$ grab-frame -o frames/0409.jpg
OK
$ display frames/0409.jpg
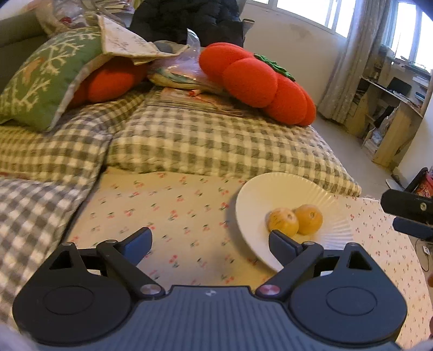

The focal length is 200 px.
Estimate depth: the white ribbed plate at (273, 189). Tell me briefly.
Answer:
Around 34.6 centimeters.
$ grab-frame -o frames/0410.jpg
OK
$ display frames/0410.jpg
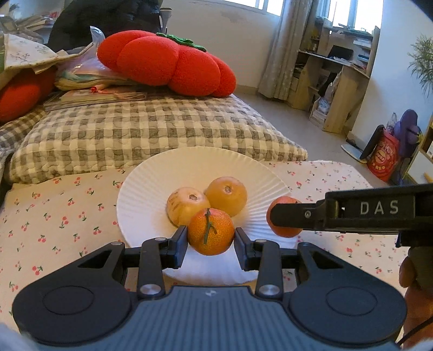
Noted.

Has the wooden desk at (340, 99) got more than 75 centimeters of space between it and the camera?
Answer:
Yes
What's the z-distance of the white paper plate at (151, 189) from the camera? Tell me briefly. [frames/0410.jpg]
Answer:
Approximately 24.5 centimeters.
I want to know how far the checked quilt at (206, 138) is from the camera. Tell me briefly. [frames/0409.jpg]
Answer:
Approximately 37.6 centimeters.
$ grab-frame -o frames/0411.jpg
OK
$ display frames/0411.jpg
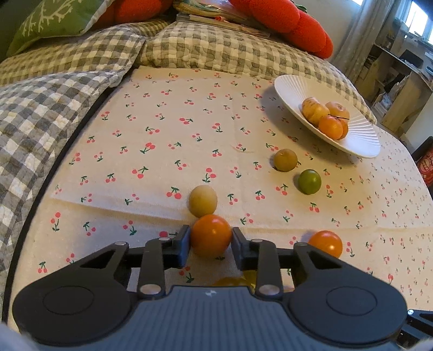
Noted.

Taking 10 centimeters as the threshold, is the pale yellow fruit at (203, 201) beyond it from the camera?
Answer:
Yes
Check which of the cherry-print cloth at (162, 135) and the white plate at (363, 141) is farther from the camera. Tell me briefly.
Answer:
The white plate, by depth.
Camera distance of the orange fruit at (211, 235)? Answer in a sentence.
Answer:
It's about 13.5 centimeters away.
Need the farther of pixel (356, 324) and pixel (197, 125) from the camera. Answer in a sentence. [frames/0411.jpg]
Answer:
That would be pixel (197, 125).
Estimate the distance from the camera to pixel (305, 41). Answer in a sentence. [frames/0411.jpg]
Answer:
It's roughly 37.7 centimeters from the lens.
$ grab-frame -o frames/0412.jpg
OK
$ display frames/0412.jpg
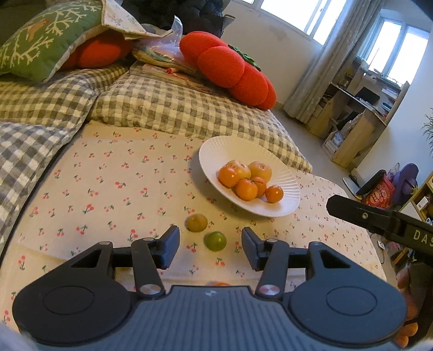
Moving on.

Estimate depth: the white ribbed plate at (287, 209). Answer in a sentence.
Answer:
That's 33.7 centimeters.
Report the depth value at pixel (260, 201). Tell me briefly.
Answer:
Roughly 36.0 centimeters.
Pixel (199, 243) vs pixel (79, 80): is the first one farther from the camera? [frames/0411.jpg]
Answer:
No
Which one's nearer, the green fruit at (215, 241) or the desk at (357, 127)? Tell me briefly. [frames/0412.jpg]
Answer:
The green fruit, I think.
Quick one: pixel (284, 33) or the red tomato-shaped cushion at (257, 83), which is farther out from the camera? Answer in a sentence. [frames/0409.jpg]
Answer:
The farther one is pixel (284, 33).
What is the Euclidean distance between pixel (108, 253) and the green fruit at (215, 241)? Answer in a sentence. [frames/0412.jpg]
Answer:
It comes to 19.8 centimeters.
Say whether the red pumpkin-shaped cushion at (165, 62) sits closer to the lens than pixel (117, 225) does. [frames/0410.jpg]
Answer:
No
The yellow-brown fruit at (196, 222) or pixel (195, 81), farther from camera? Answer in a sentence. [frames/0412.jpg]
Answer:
Pixel (195, 81) is more distant.
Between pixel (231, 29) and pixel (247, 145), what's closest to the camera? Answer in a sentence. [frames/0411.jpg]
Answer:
Pixel (247, 145) sits closer.
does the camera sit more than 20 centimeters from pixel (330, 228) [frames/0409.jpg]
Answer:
Yes
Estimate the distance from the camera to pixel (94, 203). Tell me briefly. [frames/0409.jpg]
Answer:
30.0 centimeters, roughly.
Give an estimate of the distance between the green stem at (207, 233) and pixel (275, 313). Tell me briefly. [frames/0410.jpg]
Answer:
Straight line: 8.7 centimeters.
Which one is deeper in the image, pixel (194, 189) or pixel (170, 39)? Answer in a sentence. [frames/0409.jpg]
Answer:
Pixel (170, 39) is deeper.
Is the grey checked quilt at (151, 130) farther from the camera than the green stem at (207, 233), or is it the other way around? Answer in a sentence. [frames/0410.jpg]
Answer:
I'd go with the grey checked quilt.
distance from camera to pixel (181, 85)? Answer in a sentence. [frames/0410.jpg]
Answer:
It's about 38.0 centimeters away.
